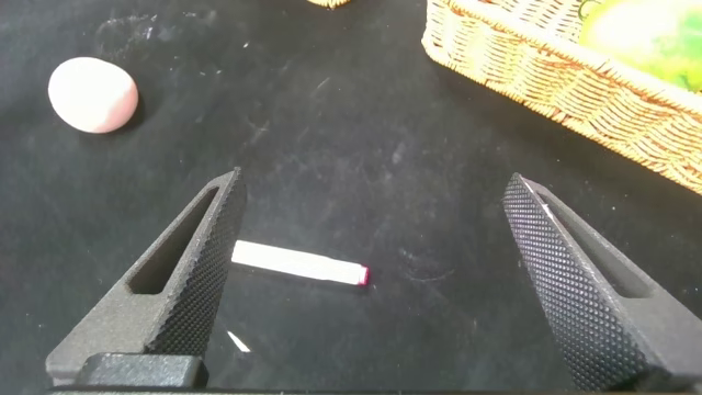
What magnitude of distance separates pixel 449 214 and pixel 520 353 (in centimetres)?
9.9

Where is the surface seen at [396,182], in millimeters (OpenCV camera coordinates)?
(36, -14, 269)

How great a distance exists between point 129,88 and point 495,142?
0.322 meters

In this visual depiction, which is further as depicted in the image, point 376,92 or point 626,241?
point 376,92

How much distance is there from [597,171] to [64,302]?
425 millimetres

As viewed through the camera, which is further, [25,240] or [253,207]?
[25,240]

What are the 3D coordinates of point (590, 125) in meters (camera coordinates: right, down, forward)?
(0.166, -0.052, 0.242)

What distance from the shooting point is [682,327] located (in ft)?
0.238

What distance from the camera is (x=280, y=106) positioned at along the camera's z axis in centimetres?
31.0

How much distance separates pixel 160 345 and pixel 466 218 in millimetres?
217

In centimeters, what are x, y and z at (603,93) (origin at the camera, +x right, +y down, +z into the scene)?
(15.4, -6.5, 21.3)

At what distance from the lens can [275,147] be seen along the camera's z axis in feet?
0.983

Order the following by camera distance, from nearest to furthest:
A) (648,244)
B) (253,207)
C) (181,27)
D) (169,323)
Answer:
(169,323) → (648,244) → (253,207) → (181,27)

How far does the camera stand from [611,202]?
23.5 centimetres

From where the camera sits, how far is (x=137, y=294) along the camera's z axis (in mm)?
82

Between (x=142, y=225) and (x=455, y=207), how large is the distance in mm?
258

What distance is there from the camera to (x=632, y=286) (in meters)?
0.084

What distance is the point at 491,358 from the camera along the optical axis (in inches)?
8.74

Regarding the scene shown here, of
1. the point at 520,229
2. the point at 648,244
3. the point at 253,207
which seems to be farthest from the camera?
the point at 253,207

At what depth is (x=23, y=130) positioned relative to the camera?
0.364 m

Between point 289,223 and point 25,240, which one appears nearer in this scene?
point 289,223

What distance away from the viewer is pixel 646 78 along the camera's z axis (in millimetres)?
187
